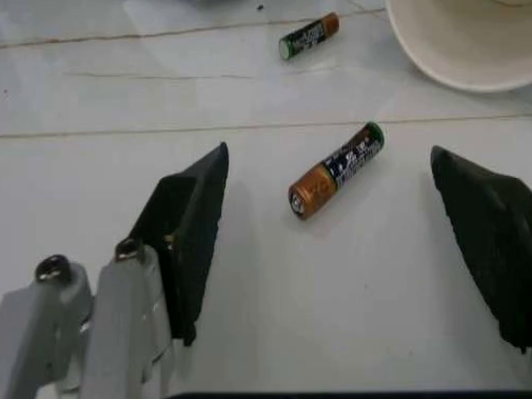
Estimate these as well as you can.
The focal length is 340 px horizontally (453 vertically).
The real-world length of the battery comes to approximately 4.6 cm.
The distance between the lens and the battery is 12.7 cm.
